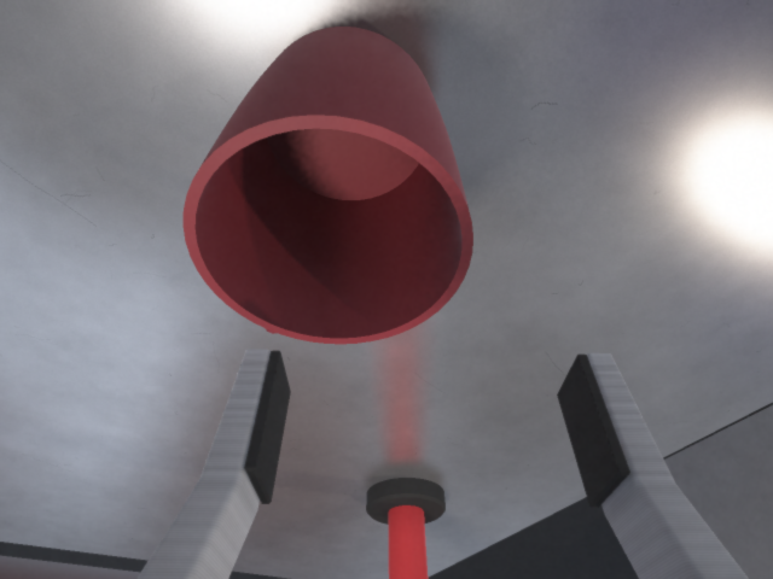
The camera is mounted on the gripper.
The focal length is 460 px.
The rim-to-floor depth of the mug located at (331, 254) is 9.2 cm.
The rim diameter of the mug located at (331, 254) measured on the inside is 8.6 cm.
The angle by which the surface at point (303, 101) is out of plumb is 0 deg.
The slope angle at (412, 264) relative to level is 88 deg.
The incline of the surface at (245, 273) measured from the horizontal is 89 deg.
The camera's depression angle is 46 deg.
